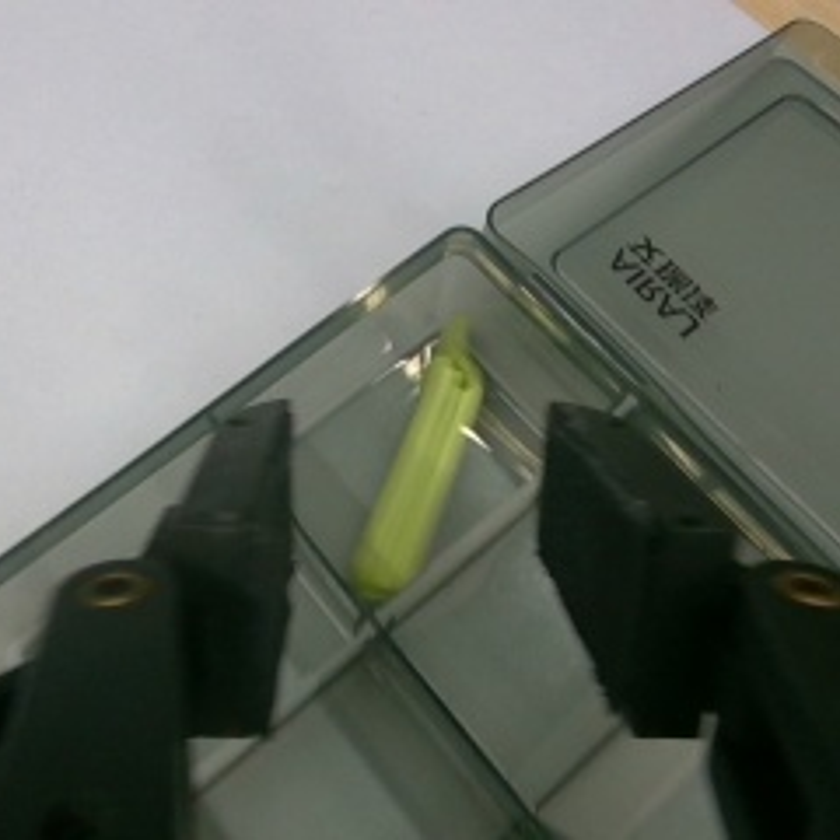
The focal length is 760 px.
[request] How far away does the lime-green plastic strip at 453,390 sit from the point where this was shot (cm)? Number only.
[reply] 17.1
[request] What's the spatial distance between the box at 785,278 and the lime-green plastic strip at 453,390 (cm)? Number only.
[reply] 8.9
[request] How long would the lime-green plastic strip at 453,390 be if I held it up to a ruler (cm)? Number only.
[reply] 6.0
